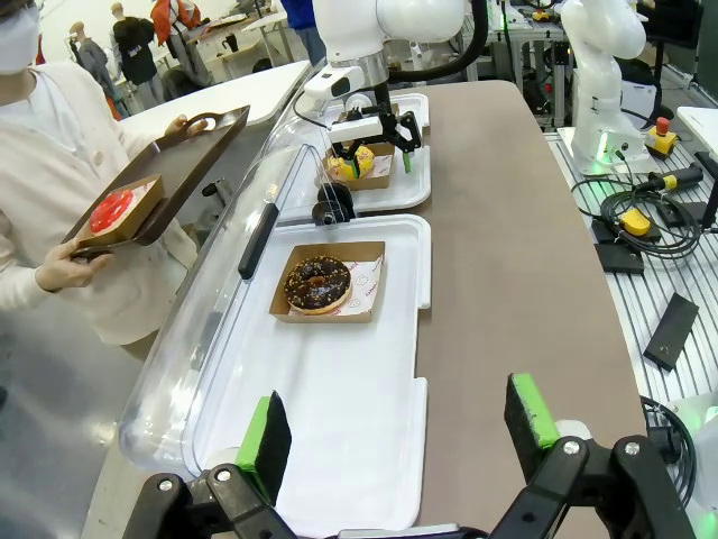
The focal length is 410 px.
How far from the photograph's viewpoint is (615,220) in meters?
0.708

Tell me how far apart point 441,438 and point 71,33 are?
4.676m

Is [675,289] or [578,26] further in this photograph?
[578,26]

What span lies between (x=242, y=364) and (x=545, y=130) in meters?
2.508

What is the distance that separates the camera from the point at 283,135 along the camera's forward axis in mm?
557

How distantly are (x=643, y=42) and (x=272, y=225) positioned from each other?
0.810 metres

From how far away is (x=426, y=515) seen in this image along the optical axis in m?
0.343

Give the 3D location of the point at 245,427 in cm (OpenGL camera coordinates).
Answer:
(-13.5, -18.0, -44.8)

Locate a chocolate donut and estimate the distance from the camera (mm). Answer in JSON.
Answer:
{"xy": [321, 283], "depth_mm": 549}

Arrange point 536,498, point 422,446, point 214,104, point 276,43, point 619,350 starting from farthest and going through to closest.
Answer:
point 276,43, point 214,104, point 619,350, point 422,446, point 536,498

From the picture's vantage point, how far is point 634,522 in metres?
0.064

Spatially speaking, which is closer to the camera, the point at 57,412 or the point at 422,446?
the point at 422,446

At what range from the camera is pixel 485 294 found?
0.511 meters

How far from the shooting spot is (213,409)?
47.5 centimetres

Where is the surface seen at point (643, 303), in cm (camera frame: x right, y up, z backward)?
(50.1, -5.0, -59.2)

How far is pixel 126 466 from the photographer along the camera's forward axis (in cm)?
43.5

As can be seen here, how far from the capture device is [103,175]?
657mm

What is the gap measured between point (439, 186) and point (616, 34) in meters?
0.498
